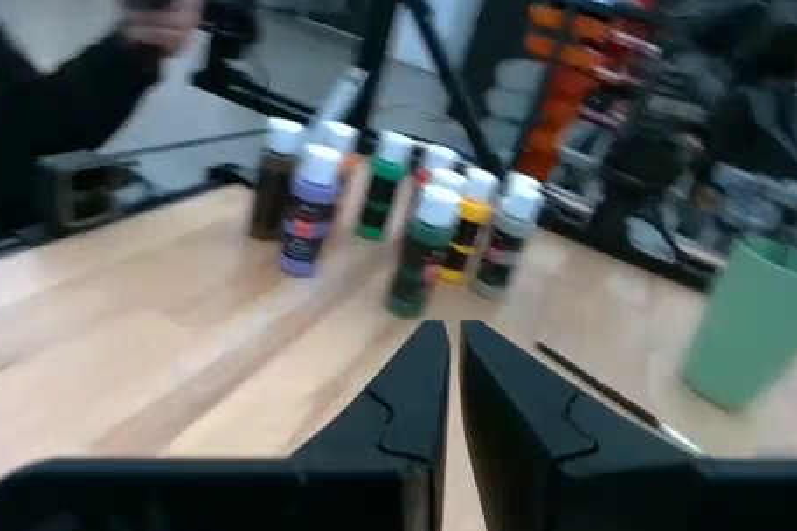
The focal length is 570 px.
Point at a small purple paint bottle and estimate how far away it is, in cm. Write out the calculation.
Position in the image: (306, 233)
Edge pixels: (296, 274), (324, 146)
Apparent size = sqrt((324 - 296)^2 + (274 - 146)^2) = 131 px
Physical size: about 10.2 cm
Depth = focal length * physical size / apparent size = 570 * 10.2 / 131 = 44.4 cm
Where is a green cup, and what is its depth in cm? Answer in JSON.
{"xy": [780, 294], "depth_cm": 40.4}
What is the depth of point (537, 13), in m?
2.467
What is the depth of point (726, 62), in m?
0.454
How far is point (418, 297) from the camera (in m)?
0.433
